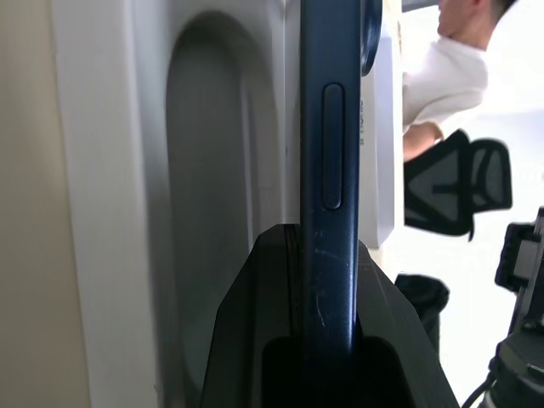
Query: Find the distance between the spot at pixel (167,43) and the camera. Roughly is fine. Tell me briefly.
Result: The spot at pixel (167,43) sits 71 millimeters from the camera.
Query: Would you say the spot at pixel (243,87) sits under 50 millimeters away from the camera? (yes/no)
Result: no
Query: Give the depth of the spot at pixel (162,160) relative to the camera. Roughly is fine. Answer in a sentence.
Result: The image puts the spot at pixel (162,160) at a depth of 70 millimeters.
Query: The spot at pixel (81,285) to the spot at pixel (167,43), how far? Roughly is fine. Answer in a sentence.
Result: The distance of the spot at pixel (81,285) from the spot at pixel (167,43) is about 56 millimeters.
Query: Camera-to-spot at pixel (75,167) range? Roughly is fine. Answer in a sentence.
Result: The range from the camera to the spot at pixel (75,167) is 68 millimeters.
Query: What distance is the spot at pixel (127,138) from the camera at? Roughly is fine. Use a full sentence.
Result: The camera's distance to the spot at pixel (127,138) comes out to 65 millimeters.
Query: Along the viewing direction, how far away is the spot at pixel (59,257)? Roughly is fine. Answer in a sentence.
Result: The distance from the camera to the spot at pixel (59,257) is 70 millimeters.
